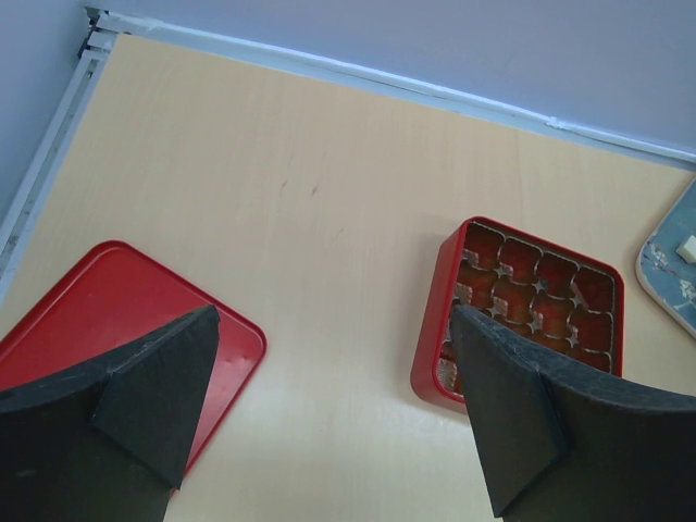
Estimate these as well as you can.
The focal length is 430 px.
**Question:** From the camera's viewpoint, is the surface at <443, 179> closer in than the surface at <598, 362>?
(A) No
(B) Yes
**Answer:** A

**Question:** please estimate depth for the surface at <327, 20>
(A) 49.7 cm
(B) 24.4 cm
(C) 5.9 cm
(D) 12.0 cm
**Answer:** A

**Question:** How far back from the lens is the surface at <385, 288>?
(A) 64.7 cm
(B) 30.5 cm
(C) 44.4 cm
(D) 21.0 cm
**Answer:** C

**Question:** Is the distance from the camera to the surface at <444, 421> greater than the distance to the surface at <374, 158>?
(A) No
(B) Yes
**Answer:** A

**Question:** What distance separates the surface at <648, 40> from the camera?
(A) 11.4 cm
(B) 18.4 cm
(C) 47.7 cm
(D) 29.6 cm
**Answer:** C

